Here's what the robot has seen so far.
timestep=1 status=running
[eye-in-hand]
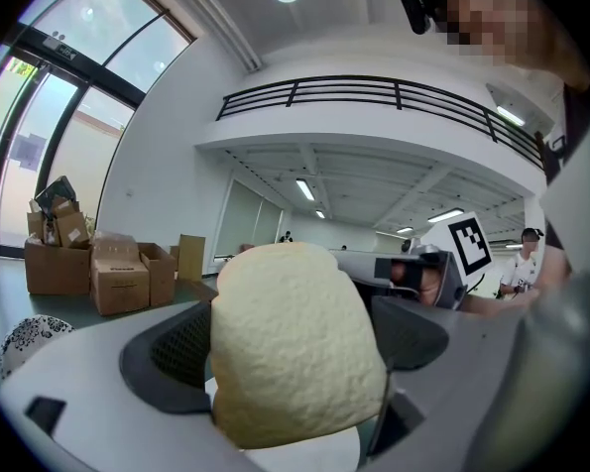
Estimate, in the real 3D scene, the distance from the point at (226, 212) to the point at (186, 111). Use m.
2.34 meters
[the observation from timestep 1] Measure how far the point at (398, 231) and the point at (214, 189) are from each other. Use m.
6.24 meters
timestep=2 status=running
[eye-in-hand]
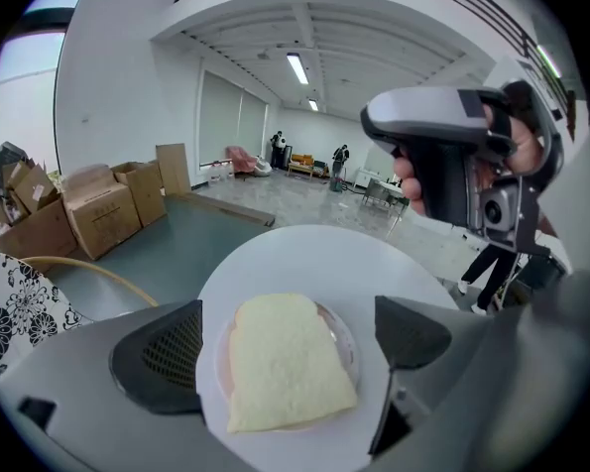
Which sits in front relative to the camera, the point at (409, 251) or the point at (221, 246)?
the point at (221, 246)
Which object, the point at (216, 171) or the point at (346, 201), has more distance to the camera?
the point at (346, 201)
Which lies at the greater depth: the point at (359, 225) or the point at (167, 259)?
the point at (359, 225)
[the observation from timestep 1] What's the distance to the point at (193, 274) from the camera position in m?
2.67 meters
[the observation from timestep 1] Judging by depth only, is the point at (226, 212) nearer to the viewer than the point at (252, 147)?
no
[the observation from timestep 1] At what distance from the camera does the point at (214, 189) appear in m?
2.86 meters
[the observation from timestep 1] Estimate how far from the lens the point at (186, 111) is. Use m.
1.73 meters
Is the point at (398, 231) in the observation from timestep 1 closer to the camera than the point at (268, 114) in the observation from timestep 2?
no
